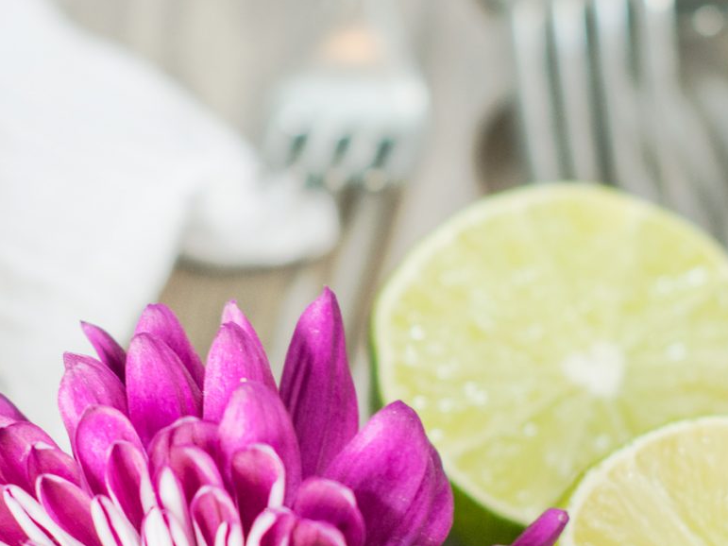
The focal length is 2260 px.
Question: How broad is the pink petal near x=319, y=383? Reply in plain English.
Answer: I'd say 0.3 inches.

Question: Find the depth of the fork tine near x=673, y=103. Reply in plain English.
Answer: Approximately 14.6 inches.

